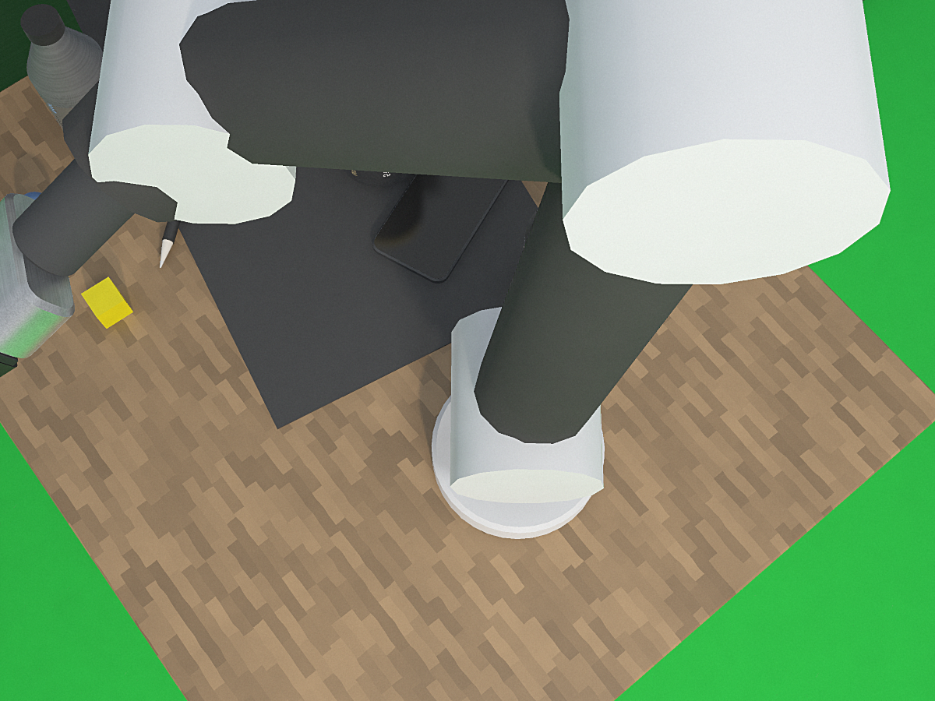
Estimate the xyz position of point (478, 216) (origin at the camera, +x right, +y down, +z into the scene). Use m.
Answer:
(0.010, -0.124, 0.975)

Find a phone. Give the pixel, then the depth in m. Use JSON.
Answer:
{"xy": [435, 223], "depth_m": 0.972}

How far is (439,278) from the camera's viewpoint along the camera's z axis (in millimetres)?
953

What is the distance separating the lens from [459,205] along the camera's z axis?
978 mm

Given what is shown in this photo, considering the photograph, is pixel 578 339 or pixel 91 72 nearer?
pixel 578 339

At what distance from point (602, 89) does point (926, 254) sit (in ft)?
5.719

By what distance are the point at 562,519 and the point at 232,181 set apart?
1.362 feet

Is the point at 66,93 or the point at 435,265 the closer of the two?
the point at 66,93

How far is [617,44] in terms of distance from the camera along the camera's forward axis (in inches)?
13.69

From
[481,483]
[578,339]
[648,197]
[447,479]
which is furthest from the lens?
[447,479]

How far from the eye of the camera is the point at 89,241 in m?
0.622

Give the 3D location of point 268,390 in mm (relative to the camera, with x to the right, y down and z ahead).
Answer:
(-173, 35, 924)

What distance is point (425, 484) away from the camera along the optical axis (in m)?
0.899

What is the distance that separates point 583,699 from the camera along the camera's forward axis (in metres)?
0.840

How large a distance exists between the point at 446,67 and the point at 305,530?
551mm

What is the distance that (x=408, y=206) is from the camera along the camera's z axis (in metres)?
0.977

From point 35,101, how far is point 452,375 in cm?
54.1

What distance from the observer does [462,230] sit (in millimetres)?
970
